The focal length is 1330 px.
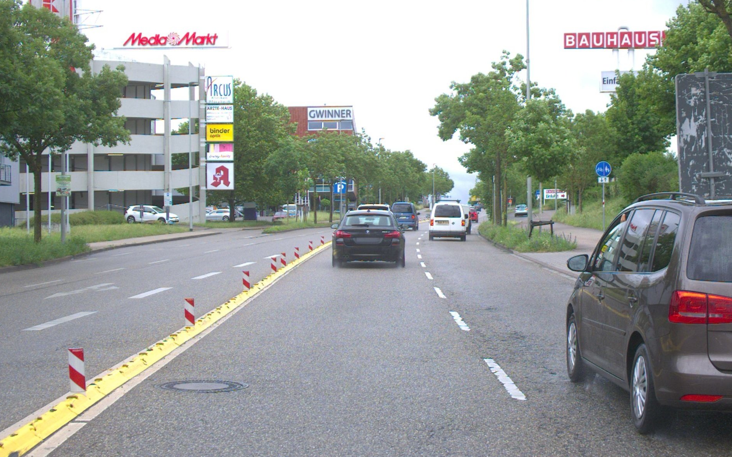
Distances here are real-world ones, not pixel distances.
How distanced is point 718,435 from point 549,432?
5.10ft

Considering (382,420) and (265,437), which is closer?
(265,437)

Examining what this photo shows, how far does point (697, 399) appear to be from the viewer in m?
7.80

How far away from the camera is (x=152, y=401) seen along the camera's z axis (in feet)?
34.1

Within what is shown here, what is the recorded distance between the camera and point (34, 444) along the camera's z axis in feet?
27.0

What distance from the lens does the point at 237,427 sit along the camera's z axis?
30.2 ft

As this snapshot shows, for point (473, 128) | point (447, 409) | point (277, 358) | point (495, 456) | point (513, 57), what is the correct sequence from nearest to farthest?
point (495, 456) → point (447, 409) → point (277, 358) → point (473, 128) → point (513, 57)

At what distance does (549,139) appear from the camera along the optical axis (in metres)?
46.4

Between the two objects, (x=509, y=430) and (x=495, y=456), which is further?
(x=509, y=430)

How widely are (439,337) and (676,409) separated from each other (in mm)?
7816

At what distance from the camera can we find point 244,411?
9.88 metres

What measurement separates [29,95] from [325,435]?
98.5ft

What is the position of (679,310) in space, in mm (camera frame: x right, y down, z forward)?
(1859, 486, 7886)

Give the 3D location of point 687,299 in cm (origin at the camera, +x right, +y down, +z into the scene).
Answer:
(191, 42, 788)

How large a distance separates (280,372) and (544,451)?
443 cm

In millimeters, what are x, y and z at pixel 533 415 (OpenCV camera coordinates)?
(1250, 1383, 9898)

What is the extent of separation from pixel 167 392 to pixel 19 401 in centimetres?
119

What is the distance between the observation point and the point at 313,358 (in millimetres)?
13460

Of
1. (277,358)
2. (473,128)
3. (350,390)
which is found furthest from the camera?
(473,128)

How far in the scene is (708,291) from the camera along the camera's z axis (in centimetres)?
770

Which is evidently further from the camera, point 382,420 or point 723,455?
point 382,420

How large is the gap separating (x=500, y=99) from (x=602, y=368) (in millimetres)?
64518

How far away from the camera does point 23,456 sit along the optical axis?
795cm
